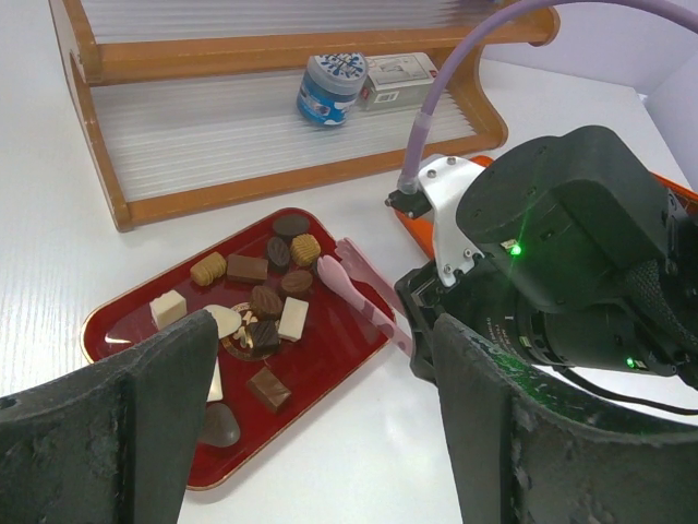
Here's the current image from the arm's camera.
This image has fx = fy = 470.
[request] Want to know: the chocolate seen at (264, 384) or the blue-capped jar, nearer the gripper tips?
[reply] The chocolate
[request] Along the gripper's forward direction, how far do the fingertips have left to the dark red tray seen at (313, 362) in centimetres?
[reply] 11.8cm
[request] Relative to the gripper, is the dark red tray on the left? Return a boolean.
[reply] True
